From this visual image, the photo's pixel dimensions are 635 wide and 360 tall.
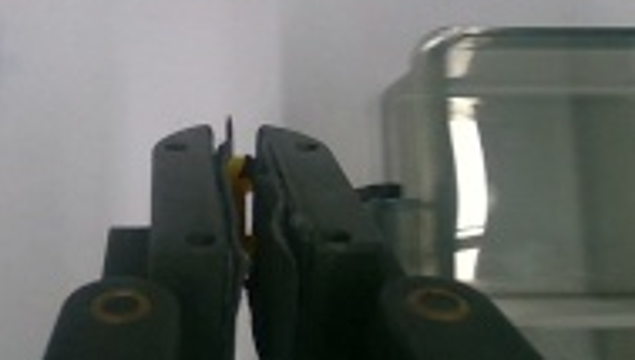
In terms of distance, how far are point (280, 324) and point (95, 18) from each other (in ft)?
0.341

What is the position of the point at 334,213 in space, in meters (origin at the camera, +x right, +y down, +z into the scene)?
(0.001, 0.004, 0.082)

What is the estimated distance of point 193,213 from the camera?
0.268ft

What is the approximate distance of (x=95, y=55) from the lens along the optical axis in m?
0.159

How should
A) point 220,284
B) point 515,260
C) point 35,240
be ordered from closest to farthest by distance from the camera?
point 220,284, point 35,240, point 515,260

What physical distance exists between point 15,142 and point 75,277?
0.033 metres

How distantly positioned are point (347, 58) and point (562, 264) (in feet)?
0.215

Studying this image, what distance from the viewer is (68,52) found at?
0.518 feet

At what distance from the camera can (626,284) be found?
179mm

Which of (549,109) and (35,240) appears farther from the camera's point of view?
(549,109)

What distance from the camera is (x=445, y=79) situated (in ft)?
0.577

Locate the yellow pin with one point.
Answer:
(236, 176)

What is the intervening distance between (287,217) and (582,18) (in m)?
0.126

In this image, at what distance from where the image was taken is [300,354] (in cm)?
7.7

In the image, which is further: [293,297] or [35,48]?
[35,48]

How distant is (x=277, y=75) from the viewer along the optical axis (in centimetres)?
16.8

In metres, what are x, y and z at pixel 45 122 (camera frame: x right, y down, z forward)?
(-0.061, -0.013, 0.155)

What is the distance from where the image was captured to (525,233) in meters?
0.176
